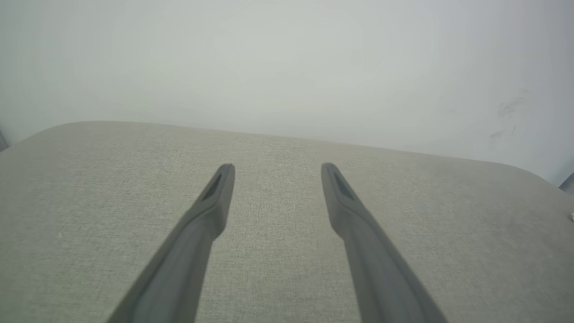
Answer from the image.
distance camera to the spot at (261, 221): 24.4 centimeters
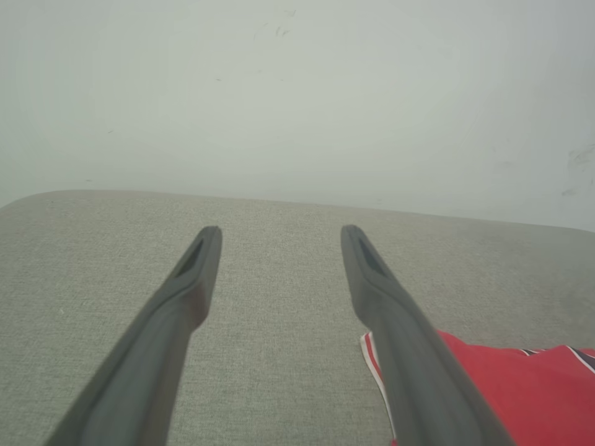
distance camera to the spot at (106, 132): 59.3 centimeters
